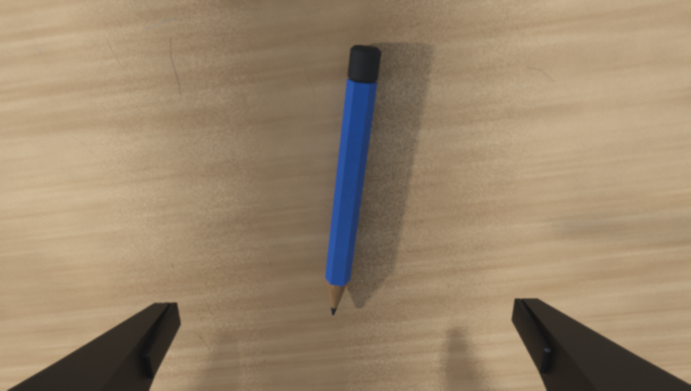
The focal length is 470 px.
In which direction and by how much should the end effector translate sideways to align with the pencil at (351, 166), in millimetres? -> 2 mm to the right, approximately.
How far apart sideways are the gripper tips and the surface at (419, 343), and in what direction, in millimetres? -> Probably 31 mm to the right.
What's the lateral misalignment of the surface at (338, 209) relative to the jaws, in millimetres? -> 2 mm to the left to line up with the surface at (338, 209).
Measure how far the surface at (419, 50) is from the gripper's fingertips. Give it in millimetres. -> Close to 81 mm.
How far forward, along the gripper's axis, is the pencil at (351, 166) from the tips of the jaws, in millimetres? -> 42 mm ahead.
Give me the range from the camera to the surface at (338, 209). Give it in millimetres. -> The surface at (338, 209) sits about 158 mm away.
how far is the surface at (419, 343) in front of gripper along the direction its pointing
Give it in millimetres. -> 52 mm from the fingertips.
